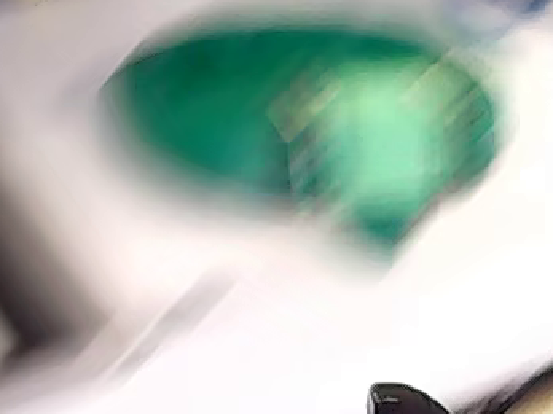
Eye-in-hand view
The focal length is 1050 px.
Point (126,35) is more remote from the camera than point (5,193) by 77 millimeters.
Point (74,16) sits 383 millimeters from the camera.
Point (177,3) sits 400 millimeters from the camera.
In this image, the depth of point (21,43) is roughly 366 millimeters.
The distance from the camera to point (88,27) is 378 millimeters.
